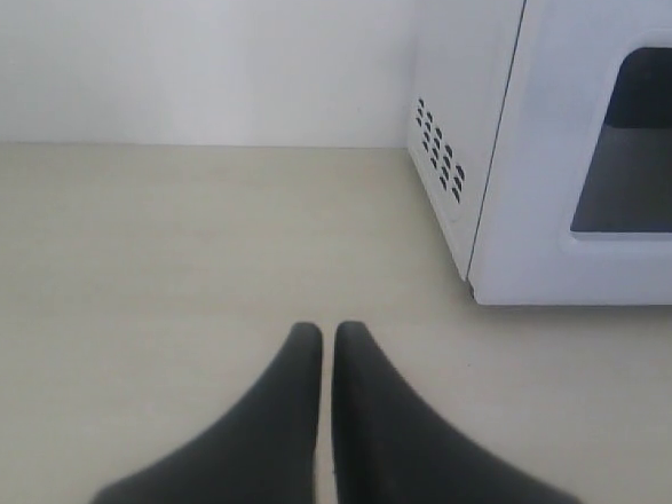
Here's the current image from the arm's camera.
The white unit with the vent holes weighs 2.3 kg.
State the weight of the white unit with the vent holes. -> 2.3 kg
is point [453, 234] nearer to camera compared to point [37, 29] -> yes
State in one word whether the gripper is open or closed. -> Closed
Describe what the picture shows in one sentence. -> Two dark gripper fingers reach over a bare beige surface, with a white box-like unit with vent holes and a dark recessed front on the right and a pale wall behind.
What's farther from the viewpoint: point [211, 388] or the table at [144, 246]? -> table at [144, 246]
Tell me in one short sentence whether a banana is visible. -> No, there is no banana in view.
